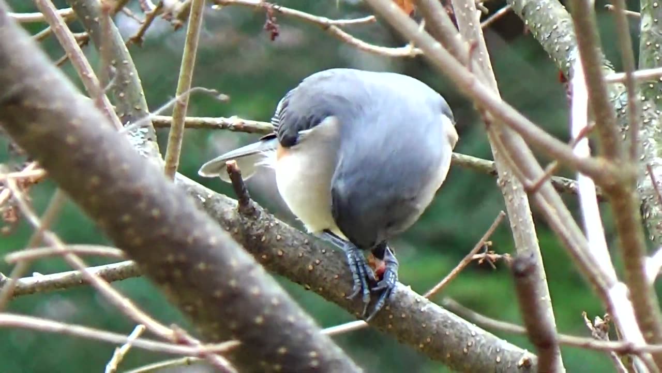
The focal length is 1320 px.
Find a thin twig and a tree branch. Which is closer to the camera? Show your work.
Thin twig: pixel (584, 180), depth: about 45.0 cm
Tree branch: pixel (337, 285), depth: about 57.5 cm
Depths: 45.0 < 57.5
Closer: thin twig
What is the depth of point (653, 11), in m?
0.628
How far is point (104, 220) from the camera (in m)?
0.353
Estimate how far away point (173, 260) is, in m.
0.357
